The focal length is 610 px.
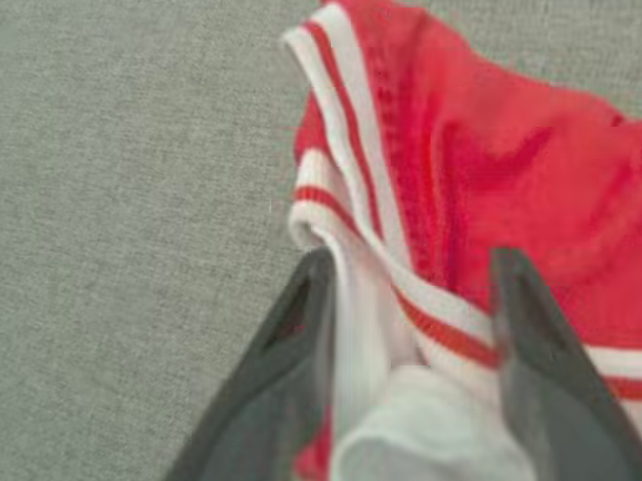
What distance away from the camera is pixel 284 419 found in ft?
0.261

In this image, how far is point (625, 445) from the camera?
0.067 metres

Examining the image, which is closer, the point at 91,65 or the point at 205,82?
the point at 205,82

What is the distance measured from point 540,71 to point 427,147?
5.3 centimetres

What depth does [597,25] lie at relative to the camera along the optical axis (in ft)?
0.512

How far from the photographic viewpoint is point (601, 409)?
0.236ft

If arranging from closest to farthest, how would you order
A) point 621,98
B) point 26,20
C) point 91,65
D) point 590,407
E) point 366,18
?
point 590,407, point 366,18, point 621,98, point 91,65, point 26,20

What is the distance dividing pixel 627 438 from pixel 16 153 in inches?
9.03

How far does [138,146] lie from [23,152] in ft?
0.177

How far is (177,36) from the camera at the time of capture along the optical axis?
220 millimetres

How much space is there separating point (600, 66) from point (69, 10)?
205 mm

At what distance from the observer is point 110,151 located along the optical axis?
0.215 meters

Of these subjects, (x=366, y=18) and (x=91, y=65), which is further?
(x=91, y=65)

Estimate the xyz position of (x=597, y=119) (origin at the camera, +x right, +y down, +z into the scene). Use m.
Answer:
(0.060, -0.026, 0.126)

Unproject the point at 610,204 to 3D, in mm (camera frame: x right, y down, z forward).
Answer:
(61, -8, 123)

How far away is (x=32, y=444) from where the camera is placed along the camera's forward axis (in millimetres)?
199

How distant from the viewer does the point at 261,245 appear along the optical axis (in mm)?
178

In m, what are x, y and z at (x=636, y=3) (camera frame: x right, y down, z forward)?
(0.085, -0.064, 0.154)

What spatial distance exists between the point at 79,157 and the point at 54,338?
6.2 cm

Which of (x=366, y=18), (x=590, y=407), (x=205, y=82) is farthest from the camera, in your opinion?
(x=205, y=82)

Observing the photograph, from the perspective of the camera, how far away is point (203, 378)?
0.176 metres

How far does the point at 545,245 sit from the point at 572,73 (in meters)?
0.057

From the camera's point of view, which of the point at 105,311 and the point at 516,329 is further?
the point at 105,311
